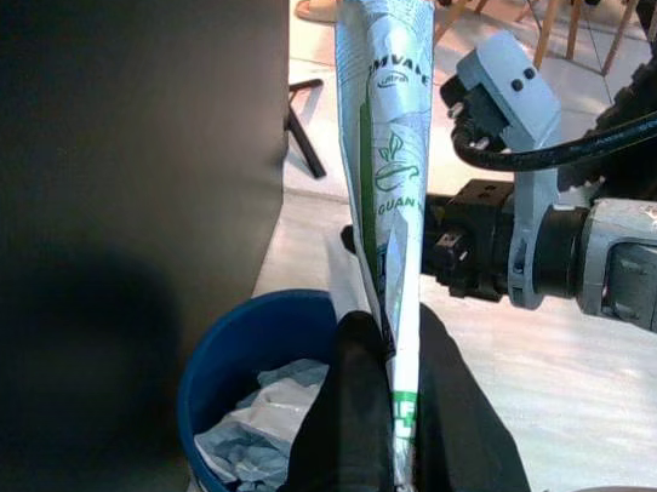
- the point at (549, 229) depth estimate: 247 mm.
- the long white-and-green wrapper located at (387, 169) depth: 101 mm.
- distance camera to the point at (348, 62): 126 mm.
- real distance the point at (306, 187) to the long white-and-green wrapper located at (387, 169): 937 mm.
